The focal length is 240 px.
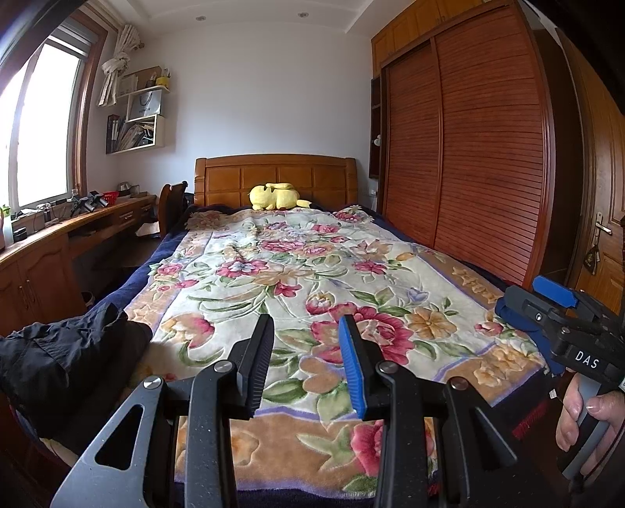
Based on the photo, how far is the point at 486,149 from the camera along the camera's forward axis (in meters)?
0.736

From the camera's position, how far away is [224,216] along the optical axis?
5.228ft

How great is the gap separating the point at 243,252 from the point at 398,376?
1073 mm

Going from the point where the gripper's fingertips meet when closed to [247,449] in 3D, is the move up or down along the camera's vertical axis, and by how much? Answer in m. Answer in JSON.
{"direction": "down", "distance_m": 0.241}

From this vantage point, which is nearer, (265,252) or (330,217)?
(265,252)

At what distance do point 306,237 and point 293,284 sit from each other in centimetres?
54.4

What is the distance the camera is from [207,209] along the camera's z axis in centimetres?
167.1

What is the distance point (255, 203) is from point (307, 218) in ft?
1.375

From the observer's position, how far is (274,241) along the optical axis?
125.3 centimetres

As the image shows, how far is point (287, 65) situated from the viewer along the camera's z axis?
5.244 feet

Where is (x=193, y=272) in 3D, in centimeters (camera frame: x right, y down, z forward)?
(-44.0, 4.5, 86.2)

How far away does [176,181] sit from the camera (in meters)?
1.821

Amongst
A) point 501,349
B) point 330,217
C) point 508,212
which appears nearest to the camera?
point 501,349

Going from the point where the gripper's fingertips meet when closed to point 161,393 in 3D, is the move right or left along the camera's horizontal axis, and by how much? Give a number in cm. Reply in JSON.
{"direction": "left", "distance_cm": 4.8}

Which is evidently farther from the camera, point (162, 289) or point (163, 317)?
point (162, 289)

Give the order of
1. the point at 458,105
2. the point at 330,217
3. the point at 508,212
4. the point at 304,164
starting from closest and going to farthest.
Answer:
the point at 508,212 → the point at 458,105 → the point at 330,217 → the point at 304,164

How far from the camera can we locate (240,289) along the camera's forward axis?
2.501 feet

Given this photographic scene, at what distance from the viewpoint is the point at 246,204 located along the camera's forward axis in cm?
188.6

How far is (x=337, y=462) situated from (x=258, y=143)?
82.36 inches

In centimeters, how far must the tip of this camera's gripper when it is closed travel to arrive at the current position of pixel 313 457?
27.8

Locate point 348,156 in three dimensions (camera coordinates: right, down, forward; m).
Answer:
(0.375, -0.939, 2.002)

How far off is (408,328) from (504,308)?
0.310 m

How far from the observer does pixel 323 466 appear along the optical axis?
0.244 meters

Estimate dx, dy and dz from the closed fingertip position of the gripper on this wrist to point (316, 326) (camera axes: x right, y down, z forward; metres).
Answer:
(0.024, 0.126, 0.454)

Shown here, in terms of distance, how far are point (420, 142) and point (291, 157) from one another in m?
1.058

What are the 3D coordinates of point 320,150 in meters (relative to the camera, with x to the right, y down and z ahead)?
(0.115, -0.968, 1.943)

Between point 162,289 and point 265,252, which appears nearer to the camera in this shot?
point 162,289
